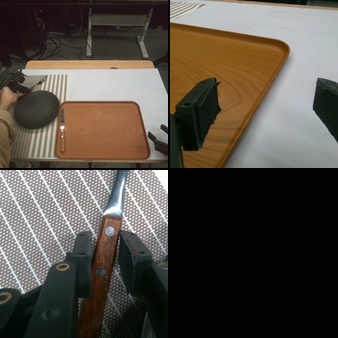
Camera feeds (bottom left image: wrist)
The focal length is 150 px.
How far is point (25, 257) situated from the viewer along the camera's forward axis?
0.140 m

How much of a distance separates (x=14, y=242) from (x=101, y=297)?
9.2 centimetres

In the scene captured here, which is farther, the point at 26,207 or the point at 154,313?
the point at 26,207

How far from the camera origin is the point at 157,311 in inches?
2.69

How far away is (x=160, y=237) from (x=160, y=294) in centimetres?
8.6

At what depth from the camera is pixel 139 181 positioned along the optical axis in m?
0.137

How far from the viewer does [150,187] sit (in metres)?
0.136

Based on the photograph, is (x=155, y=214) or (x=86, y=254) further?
(x=155, y=214)

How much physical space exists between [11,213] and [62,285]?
0.110 metres

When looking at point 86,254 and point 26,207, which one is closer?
point 86,254

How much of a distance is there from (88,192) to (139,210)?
0.051 metres

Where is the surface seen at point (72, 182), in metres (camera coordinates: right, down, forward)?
(-0.011, -0.068, 0.144)

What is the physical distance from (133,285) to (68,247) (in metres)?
0.074

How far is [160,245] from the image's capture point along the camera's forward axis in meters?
0.131

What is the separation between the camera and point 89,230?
0.457 ft

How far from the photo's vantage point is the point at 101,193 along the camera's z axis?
142mm

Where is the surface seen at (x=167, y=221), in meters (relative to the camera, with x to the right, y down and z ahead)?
(0.077, -0.030, 0.133)

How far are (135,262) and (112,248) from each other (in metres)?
0.034

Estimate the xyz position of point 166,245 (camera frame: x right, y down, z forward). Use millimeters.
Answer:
(74, -7, 131)

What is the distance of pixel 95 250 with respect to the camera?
11.2 cm

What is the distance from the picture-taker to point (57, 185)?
145mm
